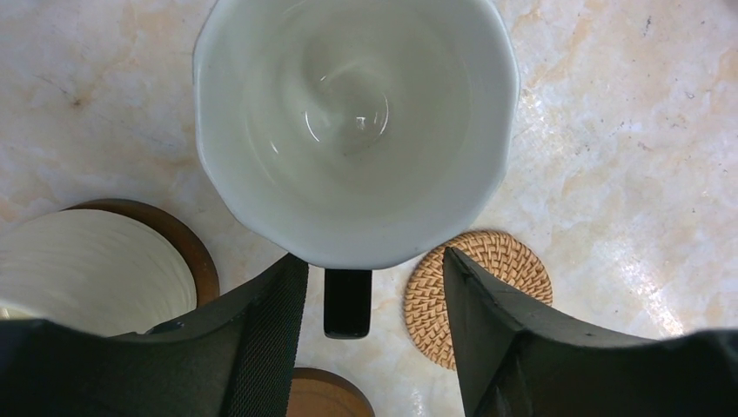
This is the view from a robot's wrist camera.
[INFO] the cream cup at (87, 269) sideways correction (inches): left 4.7
